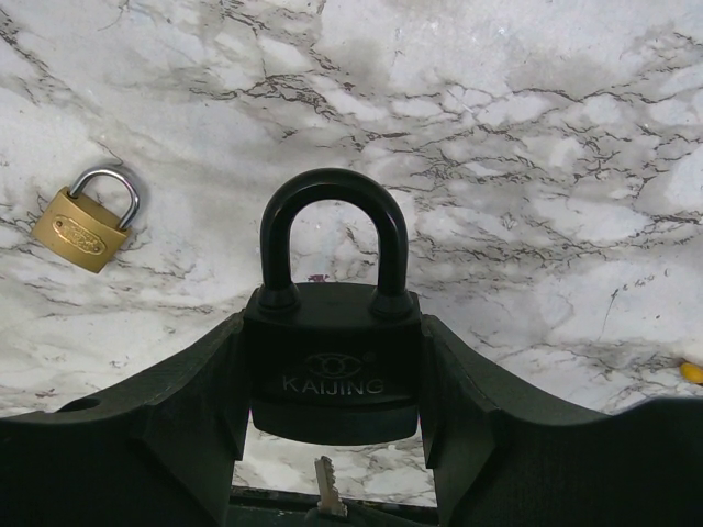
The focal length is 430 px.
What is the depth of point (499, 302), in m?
0.276
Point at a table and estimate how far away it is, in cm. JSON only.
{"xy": [527, 132], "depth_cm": 22.0}
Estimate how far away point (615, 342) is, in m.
0.303
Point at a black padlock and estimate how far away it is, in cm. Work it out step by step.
Position in the image: (334, 351)
Endpoints: (246, 306), (419, 306)
Size in the image = 419 - 246 = 173 px
Physical size ~ 5.4 cm
Depth = focal length * physical size / size in the image = 430 * 5.4 / 173 = 13.4 cm
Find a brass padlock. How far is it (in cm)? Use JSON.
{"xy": [82, 225], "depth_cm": 21.3}
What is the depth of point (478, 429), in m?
0.071
